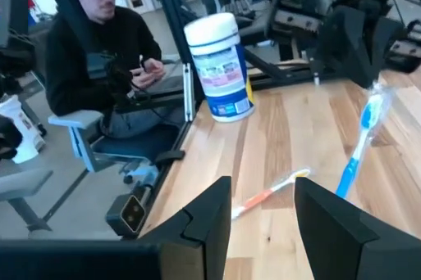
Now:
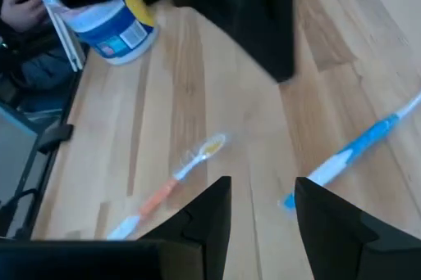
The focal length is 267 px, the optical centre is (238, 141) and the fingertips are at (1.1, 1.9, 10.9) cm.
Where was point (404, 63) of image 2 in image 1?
out of view
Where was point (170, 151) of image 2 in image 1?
[265, 175]
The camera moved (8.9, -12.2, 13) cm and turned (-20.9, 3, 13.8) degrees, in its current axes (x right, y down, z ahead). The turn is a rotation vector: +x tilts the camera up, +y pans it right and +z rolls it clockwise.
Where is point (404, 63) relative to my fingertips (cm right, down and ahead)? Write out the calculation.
Match in image 1: out of view, so can't triangulate
Estimated depth: about 24.8 cm
Right of the camera: about 15.6 cm
Down from the camera: about -7.4 cm
Offset = (right, down, depth) - fingertips = (15.6, -7.4, 24.8) - (1.1, 1.9, 10.9) = (14.5, -9.3, 13.9) cm
Would the fingertips close on that exact spot? no
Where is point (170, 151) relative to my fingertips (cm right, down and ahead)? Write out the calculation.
Match in image 1: (265, 175)
Lens distortion: small
Corrected for the turn = (265, 175) rotated by (20.9, -3, -13.8) degrees = (247, 71)
Disparity in y = 71 - 151 = -80 px
Pixels from centre = 71 - 141 = -70 px
Depth = (focal length * move down - pixels from centre * move ahead) / disparity = (267 * (-12.2) - (-70) * 13) / (-80) = (-3257.4 - (-910)) / (-80) = -2347.4 / (-80) = 29.3 cm
Right of the camera = (x - centre x) * depth / focal length = (170 - 238) * 29.3 / 267 = -7.5 cm
Down from the camera = (y - centre y) * depth / focal length = (151 - 141) * 29.3 / 267 = 1.1 cm
Offset = (right, down, depth) - fingertips = (-7.5, 1.1, 29.3) - (1.1, 1.9, 10.9) = (-8.6, -0.8, 18.4) cm
Would the fingertips close on that exact spot? no
